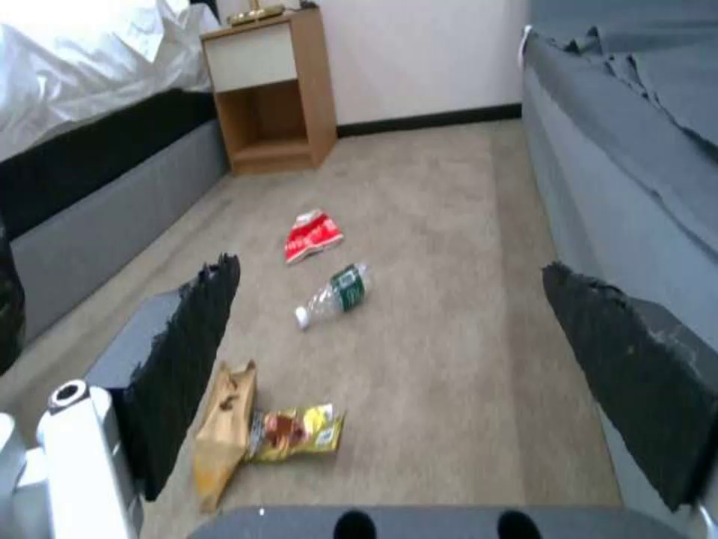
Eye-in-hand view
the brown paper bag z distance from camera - 547 millimetres.
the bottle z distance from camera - 782 millimetres.
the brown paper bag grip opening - 78 millimetres.
